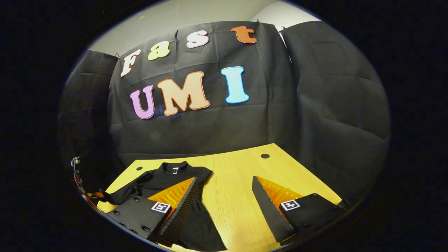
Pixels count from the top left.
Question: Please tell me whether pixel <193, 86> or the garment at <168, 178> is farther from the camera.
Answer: pixel <193, 86>

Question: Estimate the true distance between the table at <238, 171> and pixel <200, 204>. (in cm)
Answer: ~25.6 centimetres

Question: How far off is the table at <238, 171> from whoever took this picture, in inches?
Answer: ~20.7 inches

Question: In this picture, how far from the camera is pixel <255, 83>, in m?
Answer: ~0.705 metres

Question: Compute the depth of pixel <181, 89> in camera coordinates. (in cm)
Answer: ~71.9 centimetres

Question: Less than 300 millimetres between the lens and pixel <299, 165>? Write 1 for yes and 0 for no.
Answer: 0

